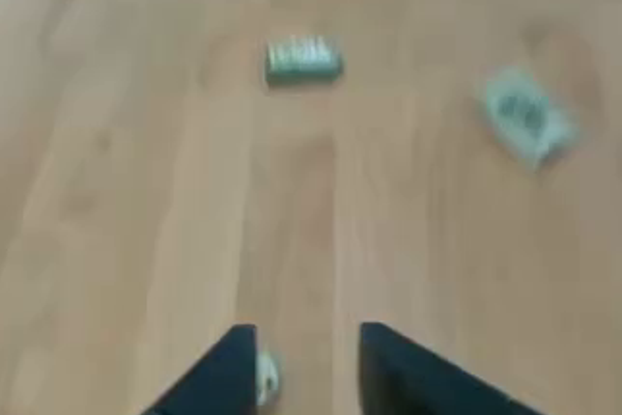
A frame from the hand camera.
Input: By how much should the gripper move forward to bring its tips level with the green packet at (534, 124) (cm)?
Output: 22.7
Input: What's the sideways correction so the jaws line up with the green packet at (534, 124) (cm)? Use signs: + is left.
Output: -13.9
